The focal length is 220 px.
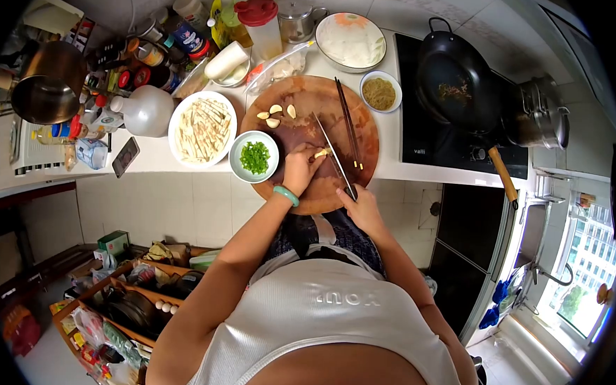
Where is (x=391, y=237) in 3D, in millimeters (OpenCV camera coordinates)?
(169, 91, 407)

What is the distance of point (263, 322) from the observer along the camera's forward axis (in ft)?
0.664

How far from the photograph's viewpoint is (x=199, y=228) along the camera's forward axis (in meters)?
1.427

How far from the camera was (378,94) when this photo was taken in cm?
54.5

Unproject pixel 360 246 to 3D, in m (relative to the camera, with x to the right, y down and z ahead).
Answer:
(0.114, 0.116, 0.451)

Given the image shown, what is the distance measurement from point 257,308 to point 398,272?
0.941 ft

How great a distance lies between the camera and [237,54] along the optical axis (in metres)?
0.457

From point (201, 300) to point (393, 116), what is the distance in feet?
2.144

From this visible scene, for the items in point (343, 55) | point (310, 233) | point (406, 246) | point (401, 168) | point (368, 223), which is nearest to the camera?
point (368, 223)

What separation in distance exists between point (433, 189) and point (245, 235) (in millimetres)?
1617

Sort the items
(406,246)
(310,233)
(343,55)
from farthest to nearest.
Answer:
(406,246) > (343,55) > (310,233)

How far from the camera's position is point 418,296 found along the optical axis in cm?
35.6

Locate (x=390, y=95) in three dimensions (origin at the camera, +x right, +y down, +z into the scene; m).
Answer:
(0.241, -0.279, 0.546)

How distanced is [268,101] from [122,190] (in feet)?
5.669

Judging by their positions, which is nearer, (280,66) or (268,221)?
(268,221)

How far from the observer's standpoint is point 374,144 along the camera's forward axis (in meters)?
0.551

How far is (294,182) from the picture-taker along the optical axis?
472 millimetres

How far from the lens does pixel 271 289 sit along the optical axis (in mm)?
249

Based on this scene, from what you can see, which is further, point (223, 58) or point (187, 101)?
point (187, 101)

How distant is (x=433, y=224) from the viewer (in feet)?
5.056

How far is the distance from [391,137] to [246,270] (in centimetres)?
53.1

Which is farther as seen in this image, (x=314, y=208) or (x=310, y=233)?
(x=314, y=208)

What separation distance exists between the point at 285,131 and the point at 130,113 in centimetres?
43.1
